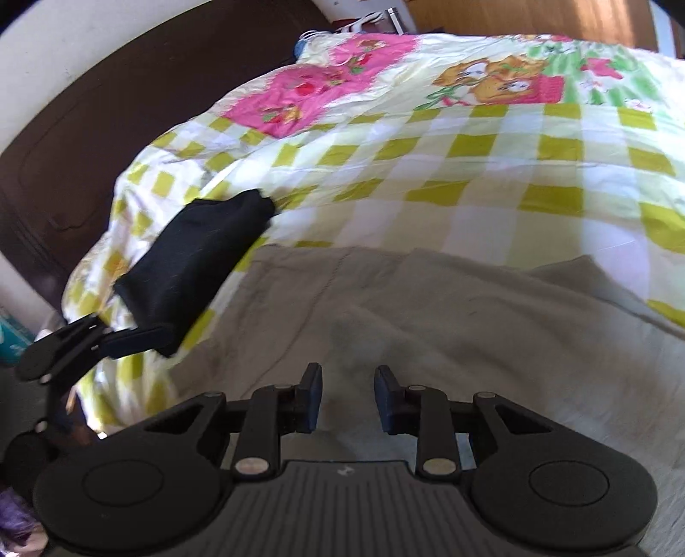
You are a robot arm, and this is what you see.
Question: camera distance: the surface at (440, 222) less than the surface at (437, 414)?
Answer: no

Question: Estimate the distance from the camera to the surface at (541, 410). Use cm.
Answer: 13.7 cm

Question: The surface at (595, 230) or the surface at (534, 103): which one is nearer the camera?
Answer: the surface at (595, 230)

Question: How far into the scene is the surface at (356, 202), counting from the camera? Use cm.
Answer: 32.6 cm

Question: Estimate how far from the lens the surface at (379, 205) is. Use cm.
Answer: 30.5 cm

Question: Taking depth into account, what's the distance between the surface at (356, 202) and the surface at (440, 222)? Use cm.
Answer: 10.6 cm

